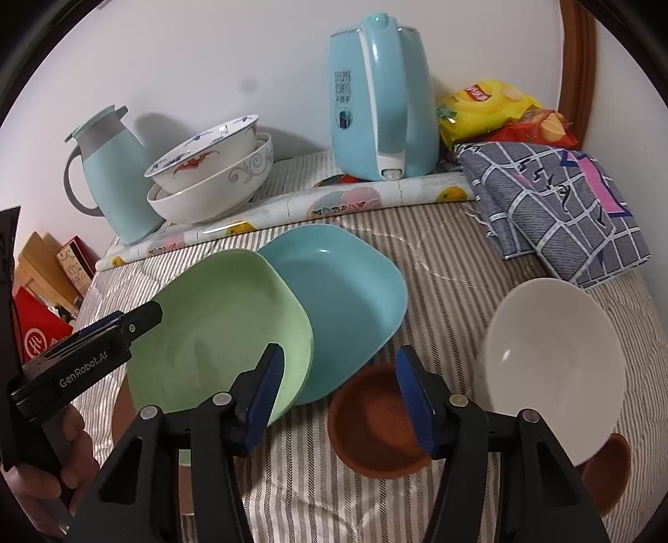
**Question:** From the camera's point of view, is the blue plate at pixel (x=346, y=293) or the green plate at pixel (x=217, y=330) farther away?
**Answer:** blue plate

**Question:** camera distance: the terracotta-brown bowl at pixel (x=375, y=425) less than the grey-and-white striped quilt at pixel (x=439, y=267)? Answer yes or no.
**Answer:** yes

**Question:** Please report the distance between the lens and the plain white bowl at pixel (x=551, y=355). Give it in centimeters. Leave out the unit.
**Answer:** 15.5

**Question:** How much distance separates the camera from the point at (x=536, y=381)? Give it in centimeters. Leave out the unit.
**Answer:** 14.7

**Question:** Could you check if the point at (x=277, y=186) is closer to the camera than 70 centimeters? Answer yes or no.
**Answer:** yes

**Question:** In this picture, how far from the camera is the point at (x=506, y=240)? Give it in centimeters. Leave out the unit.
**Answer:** 20.7

